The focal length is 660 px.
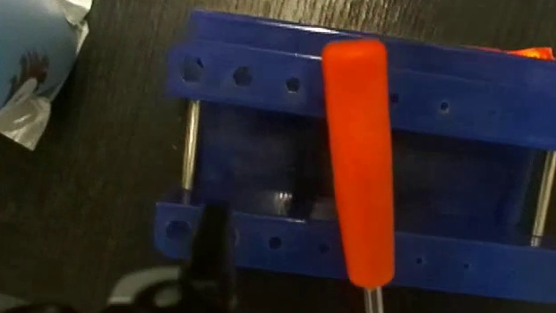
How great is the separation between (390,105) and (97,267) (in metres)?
0.20

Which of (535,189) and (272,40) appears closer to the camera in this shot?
(272,40)

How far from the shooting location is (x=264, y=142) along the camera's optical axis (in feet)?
1.12

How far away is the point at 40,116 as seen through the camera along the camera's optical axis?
36.4 cm

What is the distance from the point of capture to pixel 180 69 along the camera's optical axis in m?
0.28

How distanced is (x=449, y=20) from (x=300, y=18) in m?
0.08

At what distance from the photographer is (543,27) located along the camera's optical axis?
348 millimetres

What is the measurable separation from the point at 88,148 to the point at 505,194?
231mm

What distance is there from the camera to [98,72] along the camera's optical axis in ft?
1.19

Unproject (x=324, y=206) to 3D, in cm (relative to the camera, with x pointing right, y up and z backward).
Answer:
(2.4, -2.6, -33.8)

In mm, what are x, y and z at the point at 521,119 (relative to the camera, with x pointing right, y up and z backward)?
(104, 16, -276)

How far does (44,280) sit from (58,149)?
77mm

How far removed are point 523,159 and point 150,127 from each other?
0.667ft

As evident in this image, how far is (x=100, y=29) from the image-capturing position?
35.9cm

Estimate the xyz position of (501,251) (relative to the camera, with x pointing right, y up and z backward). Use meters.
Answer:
(0.097, -0.041, -0.279)

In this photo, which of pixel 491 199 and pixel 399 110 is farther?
pixel 491 199

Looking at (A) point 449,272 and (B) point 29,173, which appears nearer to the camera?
(A) point 449,272

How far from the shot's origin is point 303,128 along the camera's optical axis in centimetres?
34.1

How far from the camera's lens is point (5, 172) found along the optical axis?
14.64 inches

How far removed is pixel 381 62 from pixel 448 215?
0.618ft

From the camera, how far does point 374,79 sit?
0.615 feet
